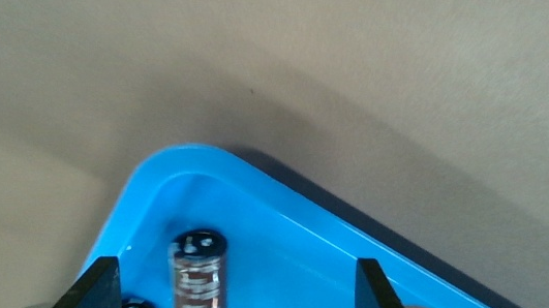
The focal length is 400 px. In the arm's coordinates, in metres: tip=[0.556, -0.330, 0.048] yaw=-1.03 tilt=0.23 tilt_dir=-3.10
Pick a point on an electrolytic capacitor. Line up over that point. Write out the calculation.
Electrolytic capacitor: at (199, 257)
Going straight down, the gripper lands at: (253, 219)
Gap right in the picture ≈ -0.023 m
Gap up in the picture ≈ -0.007 m
Picture right, in the arm's axes = (cos(yaw), sin(yaw)) = (cos(-1.03), sin(-1.03)) = (0.515, -0.857)
Picture up, in the arm's axes = (-sin(yaw), cos(yaw)) = (0.857, 0.515)
Move = gap right * picture right + gap up * picture up = -0.023 * (0.515, -0.857) + (-0.007) * (0.857, 0.515) = (-0.018, 0.016) m
Target = tip + move = (0.556, -0.330) + (-0.018, 0.016) = (0.538, -0.314) m
Distance to move = sqrt((-0.018)^2 + 0.016^2) = 0.024 m
Lined up already (within 0.02 m)? 0.024 >= 0.02, so no
